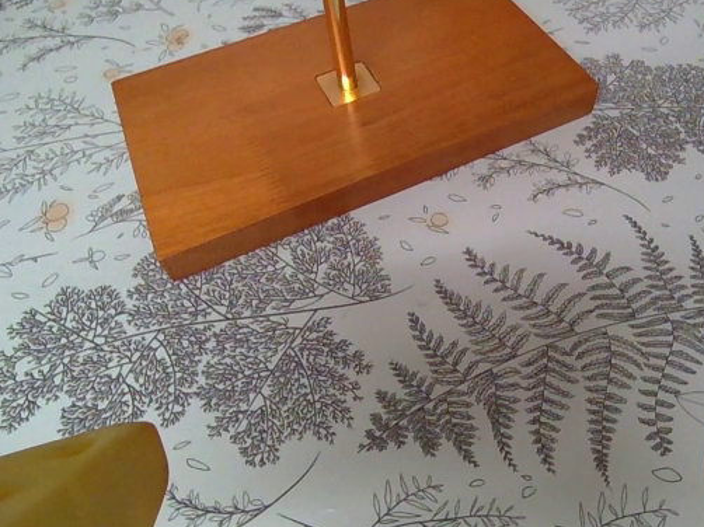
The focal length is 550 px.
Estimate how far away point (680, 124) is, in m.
0.271
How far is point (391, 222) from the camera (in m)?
0.242
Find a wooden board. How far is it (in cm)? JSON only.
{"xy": [244, 154], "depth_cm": 24.2}
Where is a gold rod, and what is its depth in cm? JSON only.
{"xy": [340, 34], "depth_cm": 24.0}
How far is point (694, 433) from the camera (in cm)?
18.8
